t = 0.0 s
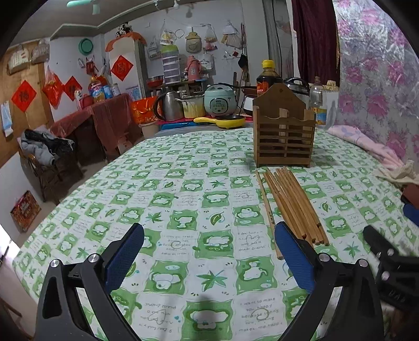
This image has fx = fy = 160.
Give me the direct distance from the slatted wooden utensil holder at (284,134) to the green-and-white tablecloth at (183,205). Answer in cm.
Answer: In the real scene, the slatted wooden utensil holder at (284,134) and the green-and-white tablecloth at (183,205) are separated by 26.0cm, point to point.
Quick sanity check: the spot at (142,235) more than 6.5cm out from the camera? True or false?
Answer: True.
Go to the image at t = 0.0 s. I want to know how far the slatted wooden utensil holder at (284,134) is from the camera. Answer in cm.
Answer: The distance from the camera to the slatted wooden utensil holder at (284,134) is 32.2cm.
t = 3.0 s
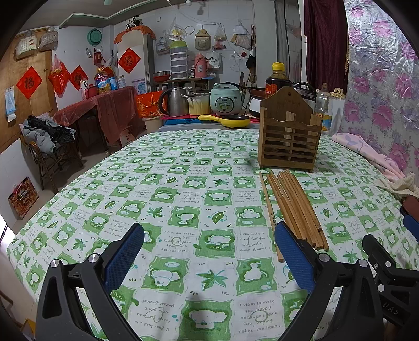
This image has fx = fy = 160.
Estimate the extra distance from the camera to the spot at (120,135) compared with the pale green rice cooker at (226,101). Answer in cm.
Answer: The depth of the spot at (120,135) exceeds that of the pale green rice cooker at (226,101) by 78.8cm.
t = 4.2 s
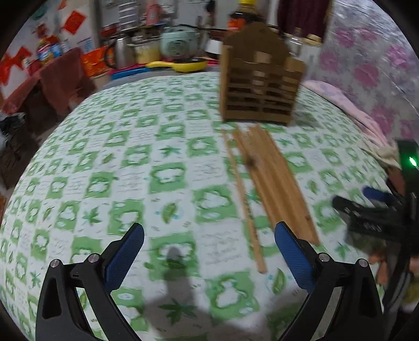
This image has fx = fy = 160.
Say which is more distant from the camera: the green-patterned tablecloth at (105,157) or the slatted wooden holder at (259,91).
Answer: For the green-patterned tablecloth at (105,157) versus the slatted wooden holder at (259,91), the deeper object is the slatted wooden holder.
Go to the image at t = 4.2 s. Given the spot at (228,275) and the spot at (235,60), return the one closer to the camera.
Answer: Looking at the spot at (228,275) and the spot at (235,60), the camera sits closer to the spot at (228,275).
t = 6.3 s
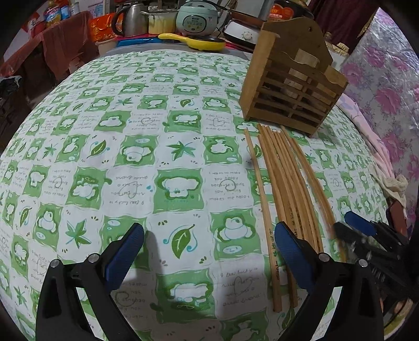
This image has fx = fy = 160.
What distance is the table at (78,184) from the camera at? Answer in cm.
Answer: The table at (78,184) lies at roughly 12.2cm from the camera.
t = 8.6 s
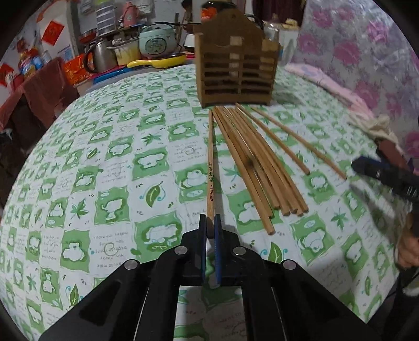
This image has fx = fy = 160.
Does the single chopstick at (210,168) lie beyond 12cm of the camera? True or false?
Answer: True.
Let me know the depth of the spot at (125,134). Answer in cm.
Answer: The spot at (125,134) lies at roughly 21.8cm from the camera.
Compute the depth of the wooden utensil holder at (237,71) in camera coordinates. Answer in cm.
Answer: In this image, the depth of the wooden utensil holder at (237,71) is roughly 22.7cm.
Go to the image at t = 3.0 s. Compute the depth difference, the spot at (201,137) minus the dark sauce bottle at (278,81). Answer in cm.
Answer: The additional distance from the camera to the spot at (201,137), beyond the dark sauce bottle at (278,81), is 26.0cm.
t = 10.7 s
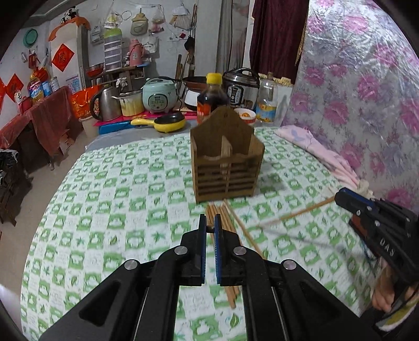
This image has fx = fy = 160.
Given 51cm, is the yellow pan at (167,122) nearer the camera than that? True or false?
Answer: False.
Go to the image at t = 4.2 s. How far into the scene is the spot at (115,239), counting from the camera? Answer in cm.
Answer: Seen from the camera, the spot at (115,239) lies at a depth of 13.2cm.
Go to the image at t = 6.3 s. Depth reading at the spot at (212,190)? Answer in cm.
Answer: Along the camera's viewing axis, the spot at (212,190) is 15.1cm out.
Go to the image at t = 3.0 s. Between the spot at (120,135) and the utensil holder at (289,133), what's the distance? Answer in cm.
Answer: The segment joining the spot at (120,135) and the utensil holder at (289,133) has a length of 193.4cm.
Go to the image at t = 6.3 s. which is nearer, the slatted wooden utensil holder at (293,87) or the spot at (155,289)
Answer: In the depth comparison of the slatted wooden utensil holder at (293,87) and the spot at (155,289), the closer one is the spot at (155,289).
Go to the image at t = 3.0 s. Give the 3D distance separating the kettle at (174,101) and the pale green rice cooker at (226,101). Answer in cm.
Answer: From the kettle at (174,101) to the pale green rice cooker at (226,101) it is 36.9cm.
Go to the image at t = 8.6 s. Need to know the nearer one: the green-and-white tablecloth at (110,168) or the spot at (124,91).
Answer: The green-and-white tablecloth at (110,168) and the spot at (124,91) differ in depth, and the closer of them is the green-and-white tablecloth at (110,168).
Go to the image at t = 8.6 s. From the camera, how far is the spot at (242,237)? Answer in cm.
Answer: From where the picture was taken, the spot at (242,237) is about 13.0cm away.
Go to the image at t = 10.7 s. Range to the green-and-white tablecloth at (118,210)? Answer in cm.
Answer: Looking through the camera, the green-and-white tablecloth at (118,210) is about 32.5cm away.
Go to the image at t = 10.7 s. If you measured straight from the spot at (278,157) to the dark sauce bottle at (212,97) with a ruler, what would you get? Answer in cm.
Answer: The distance from the spot at (278,157) to the dark sauce bottle at (212,97) is 33.9cm.
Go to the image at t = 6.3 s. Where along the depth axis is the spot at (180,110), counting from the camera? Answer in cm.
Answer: The estimated depth of the spot at (180,110) from the camera is 20.5cm.
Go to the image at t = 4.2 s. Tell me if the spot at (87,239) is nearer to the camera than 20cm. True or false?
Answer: True.
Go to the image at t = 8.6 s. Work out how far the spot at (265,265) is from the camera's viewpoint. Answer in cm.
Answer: The spot at (265,265) is at a depth of 6.3cm.
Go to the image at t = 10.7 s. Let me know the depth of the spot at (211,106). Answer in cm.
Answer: The range from the camera to the spot at (211,106) is 30.8cm.
